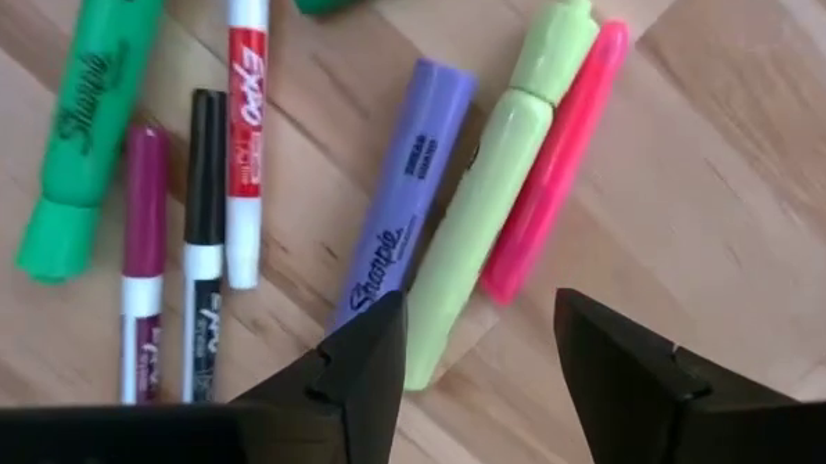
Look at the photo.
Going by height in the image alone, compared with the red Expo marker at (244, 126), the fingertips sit lower.
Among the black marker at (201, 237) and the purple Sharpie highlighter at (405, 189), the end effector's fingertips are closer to the purple Sharpie highlighter.
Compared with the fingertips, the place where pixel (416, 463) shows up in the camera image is lower.
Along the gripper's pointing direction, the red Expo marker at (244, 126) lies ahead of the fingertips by 1.5 inches.
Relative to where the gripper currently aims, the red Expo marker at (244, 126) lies 2.7 inches left and 1.5 inches up.
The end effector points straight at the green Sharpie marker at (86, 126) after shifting 4.4 inches left and 1.5 inches up.
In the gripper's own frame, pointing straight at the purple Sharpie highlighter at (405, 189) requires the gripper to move up.
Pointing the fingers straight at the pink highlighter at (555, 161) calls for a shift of 0.8 inches right and 1.1 inches up.
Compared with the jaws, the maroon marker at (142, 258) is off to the left.
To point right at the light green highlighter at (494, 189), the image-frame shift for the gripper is up.
